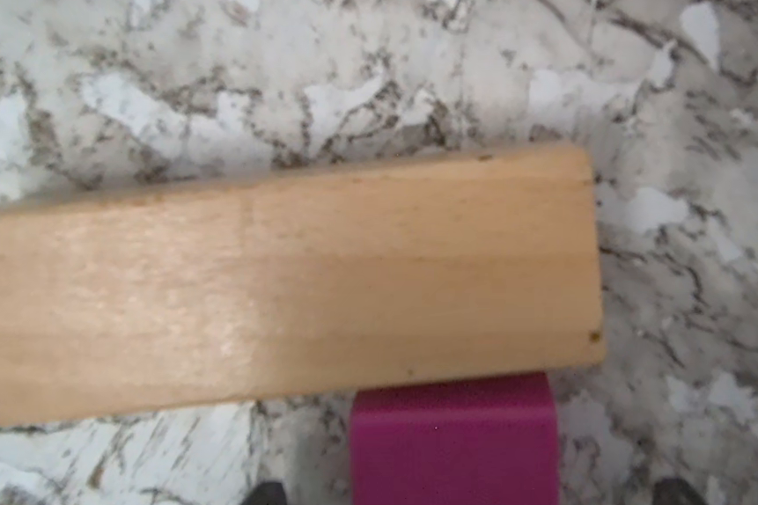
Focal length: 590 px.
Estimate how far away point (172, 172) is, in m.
0.095
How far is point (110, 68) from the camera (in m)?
0.093
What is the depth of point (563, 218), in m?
0.081
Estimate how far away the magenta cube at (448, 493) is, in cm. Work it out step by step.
True span ≈ 3.0 cm
Edges: (352, 500), (558, 487)
Span in pixels = √((558 − 352)² + (500 − 487)²) = 206 px
Depth = focal length × true span / span in pixels = 590 × 3.0 / 206 = 8.6 cm
